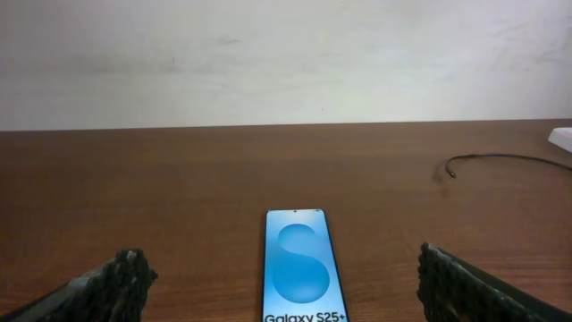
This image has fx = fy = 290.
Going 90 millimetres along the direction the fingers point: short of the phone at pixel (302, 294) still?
Yes
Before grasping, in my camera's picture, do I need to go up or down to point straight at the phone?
Down
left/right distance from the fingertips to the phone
15 millimetres to the right
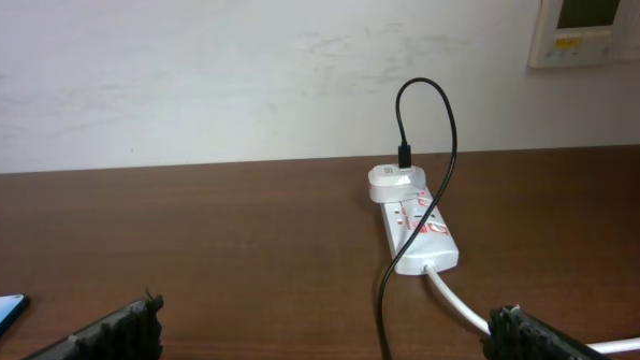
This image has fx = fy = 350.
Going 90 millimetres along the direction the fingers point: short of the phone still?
Yes
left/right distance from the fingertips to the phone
311 millimetres to the left
